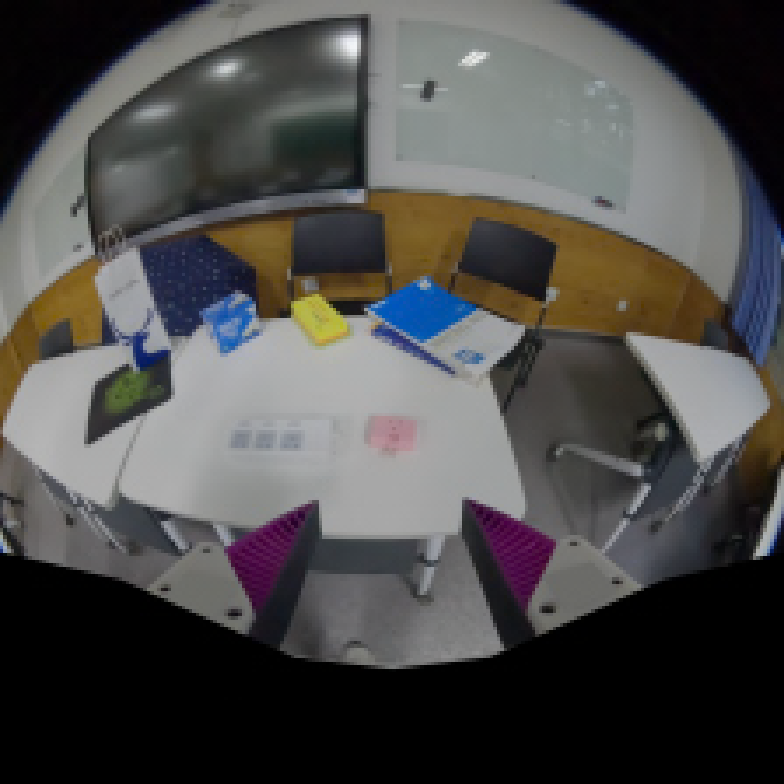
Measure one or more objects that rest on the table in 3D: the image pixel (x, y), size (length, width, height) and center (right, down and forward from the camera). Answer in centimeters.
1. pink box: [383, 432], [7.3, 5.5, 2.9], [-0.1, 6.7, 47.4] cm

